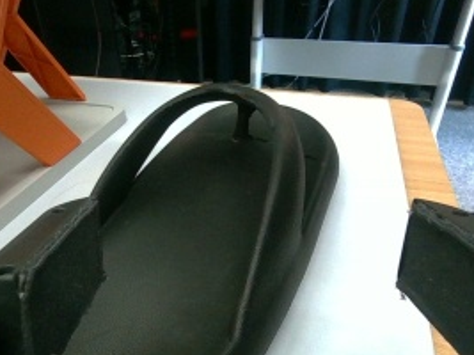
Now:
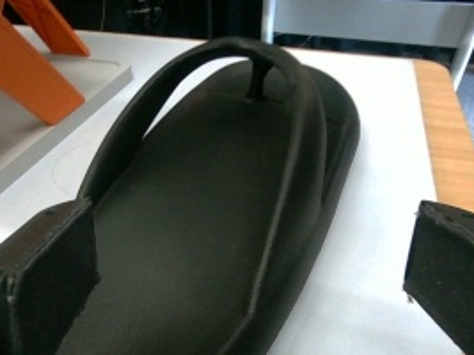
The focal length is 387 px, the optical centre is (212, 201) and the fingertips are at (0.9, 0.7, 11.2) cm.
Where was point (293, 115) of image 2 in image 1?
[273, 151]
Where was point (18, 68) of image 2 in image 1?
[19, 112]
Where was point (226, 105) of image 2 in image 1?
[214, 144]
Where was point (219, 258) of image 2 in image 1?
[206, 287]
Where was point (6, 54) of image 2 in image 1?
[8, 100]
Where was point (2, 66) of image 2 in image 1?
[4, 111]
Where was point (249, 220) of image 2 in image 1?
[234, 252]
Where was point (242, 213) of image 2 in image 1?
[228, 245]
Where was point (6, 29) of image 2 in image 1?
[8, 78]
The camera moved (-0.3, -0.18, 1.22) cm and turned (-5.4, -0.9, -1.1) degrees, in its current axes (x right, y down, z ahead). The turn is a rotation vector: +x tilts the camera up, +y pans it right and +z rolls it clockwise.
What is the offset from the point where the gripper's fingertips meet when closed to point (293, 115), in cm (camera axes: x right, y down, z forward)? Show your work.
Same point in image 1: (273, 151)
Lens distortion: small, but the parallax is too slight for a reliable depth
Estimated depth ≈ 16.8 cm
Right of the camera = (x − centre x) × depth / focal length = (293 − 212) × 16.8 / 387 = 3.5 cm
Down from the camera = (y − centre y) × depth / focal length = (115 − 201) × 16.8 / 387 = -3.7 cm
From the fingertips = (right, down, depth) − fingertips = (3.5, -3.7, 16.8) − (0.9, 0.7, 11.2) = (2.6, -4.4, 5.6) cm
Between the fingers? no
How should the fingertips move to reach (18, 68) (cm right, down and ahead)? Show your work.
Same point in image 1: (19, 112)
Lens distortion: small
Corrected for the turn = (19, 112) rotated by (5.4, 0.9, 1.1) degrees = (24, 70)
Parallax in x = 24 − 18 = 6 px, too small to triangulate
Estimated depth ≈ 21.0 cm
Right of the camera = (x − centre x) × depth / focal length = (18 − 212) × 21.0 / 387 = -10.5 cm
Down from the camera = (y − centre y) × depth / focal length = (68 − 201) × 21.0 / 387 = -7.2 cm
From the fingertips = (right, down, depth) − fingertips = (-10.5, -7.2, 21.0) − (0.9, 0.7, 11.2) = (-11.4, -7.9, 9.8) cm
Between the fingers? no
